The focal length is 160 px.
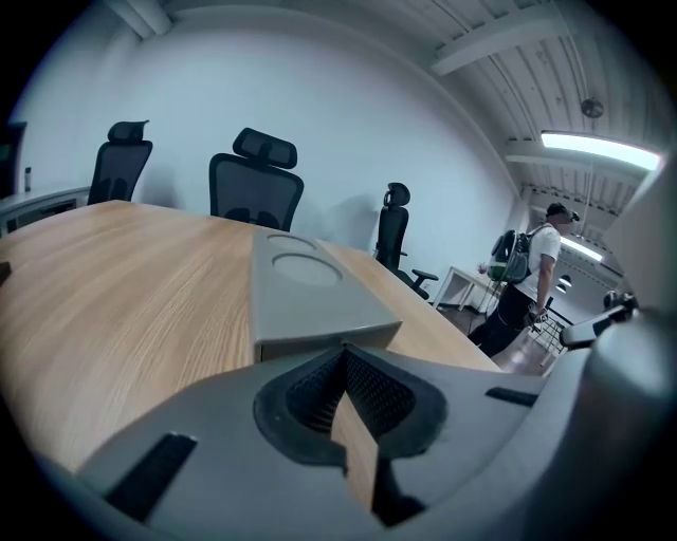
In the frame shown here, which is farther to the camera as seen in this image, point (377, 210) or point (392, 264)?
point (377, 210)

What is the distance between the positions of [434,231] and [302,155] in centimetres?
168.6

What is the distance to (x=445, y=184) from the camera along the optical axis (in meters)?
1.59

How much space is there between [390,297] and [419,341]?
5.23 inches

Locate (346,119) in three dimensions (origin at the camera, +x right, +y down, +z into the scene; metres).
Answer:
(0.051, -1.269, 1.065)

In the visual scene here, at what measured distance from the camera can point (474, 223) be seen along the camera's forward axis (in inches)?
77.98

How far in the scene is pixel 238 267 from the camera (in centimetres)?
24.7

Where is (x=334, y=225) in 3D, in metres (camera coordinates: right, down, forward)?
(-0.051, -0.389, 1.413)

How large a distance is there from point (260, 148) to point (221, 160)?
8.61 inches

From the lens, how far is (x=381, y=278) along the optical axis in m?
0.44

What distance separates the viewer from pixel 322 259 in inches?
8.52

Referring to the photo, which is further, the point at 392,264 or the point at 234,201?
the point at 392,264

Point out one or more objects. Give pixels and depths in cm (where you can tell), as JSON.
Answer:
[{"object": "box", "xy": [312, 292], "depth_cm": 13.2}, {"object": "backpack", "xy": [524, 276]}]

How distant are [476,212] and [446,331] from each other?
8.764 feet

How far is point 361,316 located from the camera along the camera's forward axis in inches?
4.75

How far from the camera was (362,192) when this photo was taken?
4.497 ft

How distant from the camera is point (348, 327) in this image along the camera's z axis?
10.5cm

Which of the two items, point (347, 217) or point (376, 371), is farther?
point (347, 217)
